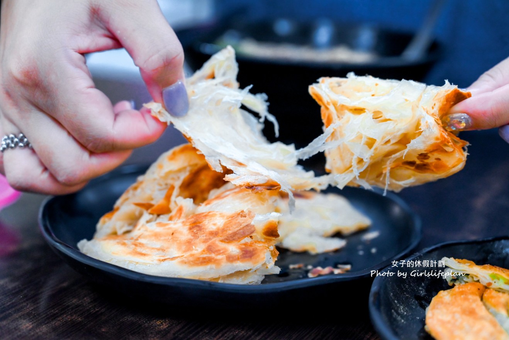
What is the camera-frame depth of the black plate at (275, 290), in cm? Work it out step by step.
Edges: (38, 216), (410, 252)
True span across the line of sight ~ 17.5 cm
Span in the image = sqrt((410 - 38)**2 + (252 - 216)**2) = 374 px
Focal length ~ 910 px
Distance = focal length * true span / span in the image = 910 * 17.5 / 374 = 42.6 cm
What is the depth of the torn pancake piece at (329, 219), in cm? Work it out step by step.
Edges: (278, 222), (371, 222)
True span across the line of sight ~ 4.6 cm
Span in the image = 371 - 278 = 93 px
Distance = focal length * true span / span in the image = 910 * 4.6 / 93 = 45.0 cm
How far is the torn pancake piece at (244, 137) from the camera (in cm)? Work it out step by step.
Edges: (194, 74), (291, 206)
True span across the line of sight ~ 7.9 cm
Span in the image = sqrt((291 - 194)**2 + (206 - 74)**2) = 164 px
Distance = focal length * true span / span in the image = 910 * 7.9 / 164 = 43.8 cm
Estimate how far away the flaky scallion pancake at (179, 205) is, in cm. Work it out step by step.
Edges: (79, 248), (278, 267)
True span across the line of sight ~ 9.0 cm
Span in the image = sqrt((278 - 79)**2 + (267 - 248)**2) = 200 px
Distance = focal length * true span / span in the image = 910 * 9.0 / 200 = 41.0 cm
